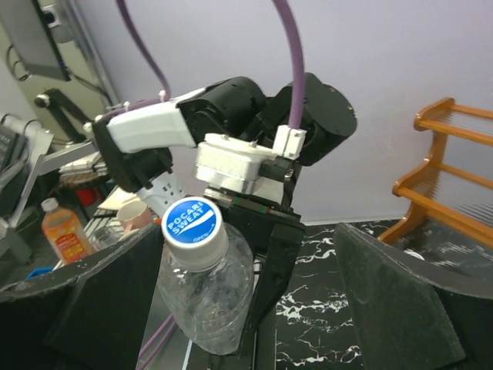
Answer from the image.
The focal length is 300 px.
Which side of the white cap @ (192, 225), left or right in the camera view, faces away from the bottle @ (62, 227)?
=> Right.
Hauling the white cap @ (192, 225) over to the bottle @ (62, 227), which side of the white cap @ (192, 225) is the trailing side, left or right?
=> Right.
